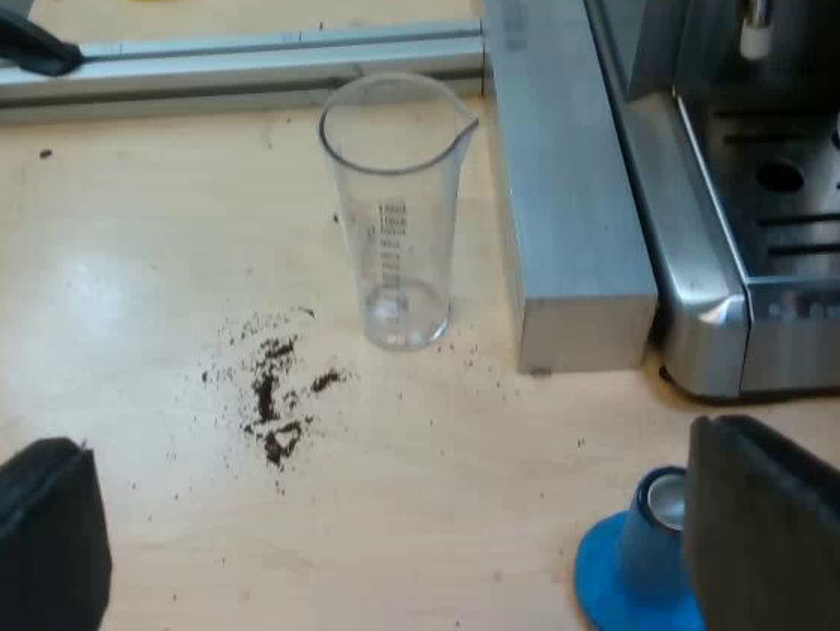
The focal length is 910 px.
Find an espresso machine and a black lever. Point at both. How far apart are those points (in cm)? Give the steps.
Espresso machine: at (742, 149), depth ≈ 39.0 cm
Black lever: at (5, 36), depth ≈ 49.8 cm
Offset in the image plane ≈ 36.4 cm
Depth offset = 49.8 - 39.0 = 10.8 cm
Straight-line distance = sqrt(offset in the image plane^2 + depth offset^2) = sqrt(36.4^2 + 10.8^2) = 38.0 cm
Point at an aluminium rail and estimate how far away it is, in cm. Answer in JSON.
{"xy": [178, 59], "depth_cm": 50.4}
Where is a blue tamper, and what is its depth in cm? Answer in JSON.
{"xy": [634, 565], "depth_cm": 29.3}
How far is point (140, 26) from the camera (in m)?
0.574
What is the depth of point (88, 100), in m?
0.511
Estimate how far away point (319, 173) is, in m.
0.481
